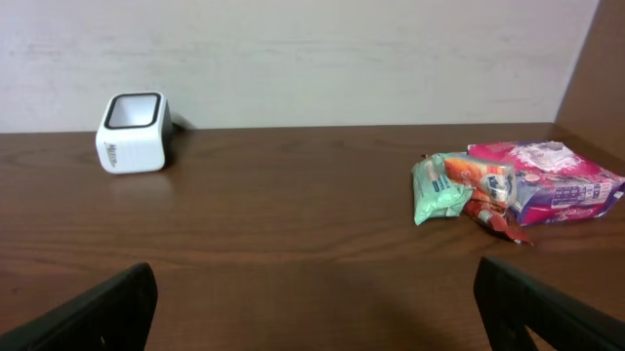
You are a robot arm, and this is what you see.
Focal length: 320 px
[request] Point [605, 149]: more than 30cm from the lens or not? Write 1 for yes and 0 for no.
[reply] 1
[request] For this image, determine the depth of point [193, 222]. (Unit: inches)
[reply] Point [193, 222] sits about 14.7in away.
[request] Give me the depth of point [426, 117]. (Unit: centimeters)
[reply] Its depth is about 62.6cm.
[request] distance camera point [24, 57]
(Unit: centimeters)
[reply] About 50.6cm from the camera.
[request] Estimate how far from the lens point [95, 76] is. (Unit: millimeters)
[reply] About 529mm.
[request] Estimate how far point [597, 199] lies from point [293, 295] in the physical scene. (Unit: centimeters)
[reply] About 36.1cm.
